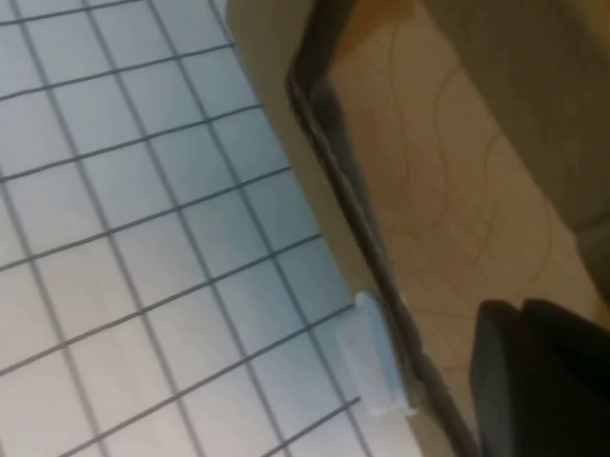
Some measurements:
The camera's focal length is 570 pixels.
farther from camera: point (598, 410) than point (498, 321)?
=> No.
What's the z-distance of point (530, 353) from the camera?
=> 8.5 centimeters.
depth from camera for point (569, 373)
=> 7.8 centimeters.
how far is point (520, 347) from point (569, 373) in real life
=> 0.9 centimeters.
distance from camera to point (569, 347)?
=> 9.0 centimeters.
Report the depth value at point (509, 324).
=> 9.7 centimeters.
